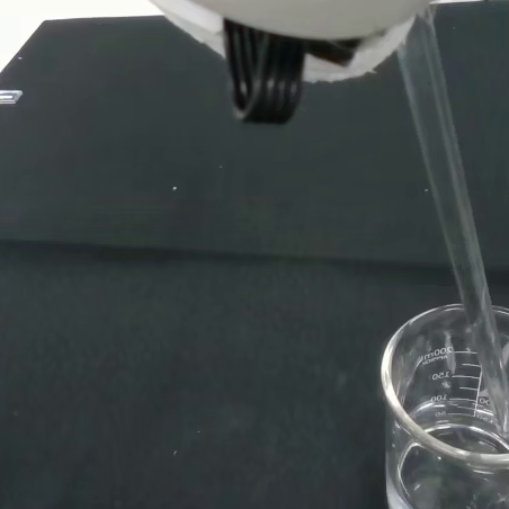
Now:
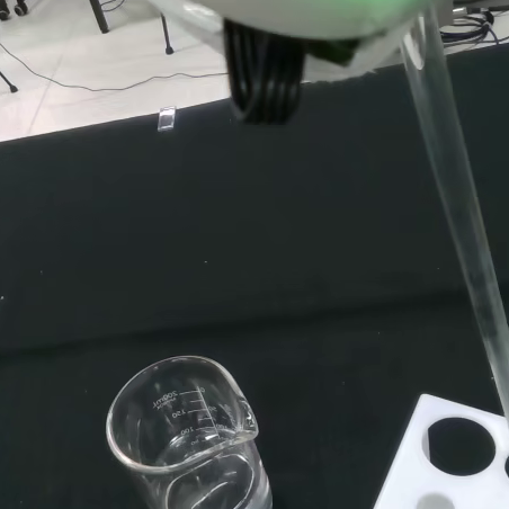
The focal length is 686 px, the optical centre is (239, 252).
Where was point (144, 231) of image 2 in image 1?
[346, 141]
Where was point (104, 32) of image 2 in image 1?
out of view
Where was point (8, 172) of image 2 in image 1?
[182, 48]
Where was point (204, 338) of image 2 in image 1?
[427, 282]
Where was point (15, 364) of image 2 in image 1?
[190, 265]
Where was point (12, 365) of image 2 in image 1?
[188, 266]
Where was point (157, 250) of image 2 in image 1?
[362, 166]
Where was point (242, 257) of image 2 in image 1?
[475, 193]
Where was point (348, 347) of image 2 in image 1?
out of view
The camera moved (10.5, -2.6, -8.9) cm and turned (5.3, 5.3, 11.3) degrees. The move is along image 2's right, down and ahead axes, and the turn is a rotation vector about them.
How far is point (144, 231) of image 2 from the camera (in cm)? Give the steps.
Match in image 1: (346, 141)
Lens distortion: small
Without the rotation = (346, 141) rotated by (-5.3, -5.3, -11.3) degrees = (264, 193)
Parallax in x = 264 - 144 = 120 px
Pixels from centre = 264 - 239 = 25 px
Depth = (focal length * move right - pixels from centre * move ahead) / parallax = (686 * 10.5 - 25 * (-8.9)) / 120 = (7203 - (-222.5)) / 120 = 7425.5 / 120 = 61.9 cm
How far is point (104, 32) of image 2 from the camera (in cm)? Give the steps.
Match in image 1: out of view, so can't triangulate
Depth by eye ~ 304.8 cm
